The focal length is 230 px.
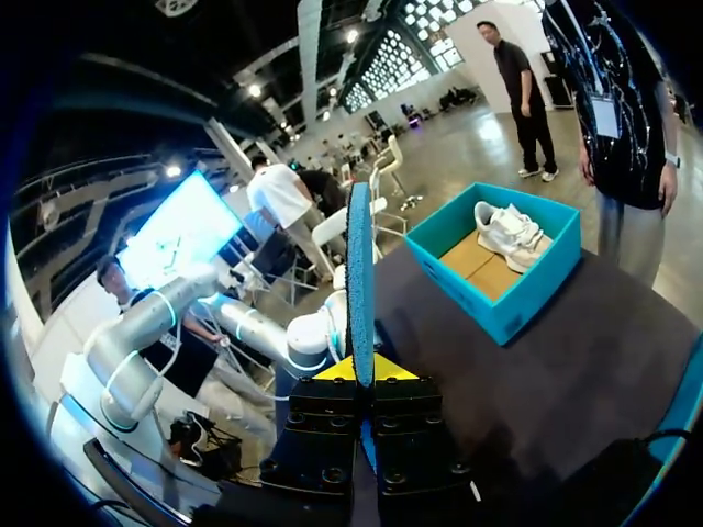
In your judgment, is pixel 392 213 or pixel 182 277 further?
pixel 392 213

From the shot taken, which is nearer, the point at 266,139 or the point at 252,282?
the point at 252,282

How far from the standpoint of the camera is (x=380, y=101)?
18.354ft

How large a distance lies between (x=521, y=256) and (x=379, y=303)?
44.3 cm

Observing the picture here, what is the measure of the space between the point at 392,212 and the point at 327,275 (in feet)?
4.27

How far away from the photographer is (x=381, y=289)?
0.78m

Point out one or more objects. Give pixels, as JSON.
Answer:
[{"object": "insole", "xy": [361, 264]}]

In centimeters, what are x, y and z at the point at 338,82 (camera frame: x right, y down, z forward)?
(-85.1, -562.8, 523.1)

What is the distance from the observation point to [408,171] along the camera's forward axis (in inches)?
166.23

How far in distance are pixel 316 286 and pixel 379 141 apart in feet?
17.29

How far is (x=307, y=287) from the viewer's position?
9.488ft

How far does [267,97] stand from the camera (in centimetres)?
455.7

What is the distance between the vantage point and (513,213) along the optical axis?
46.8 centimetres

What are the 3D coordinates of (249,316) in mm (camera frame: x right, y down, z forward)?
(-314, 126, 555)

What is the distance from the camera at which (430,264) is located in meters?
0.54

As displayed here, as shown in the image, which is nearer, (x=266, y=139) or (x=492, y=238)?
(x=492, y=238)

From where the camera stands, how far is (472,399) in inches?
13.89

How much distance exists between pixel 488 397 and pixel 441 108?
7647 millimetres
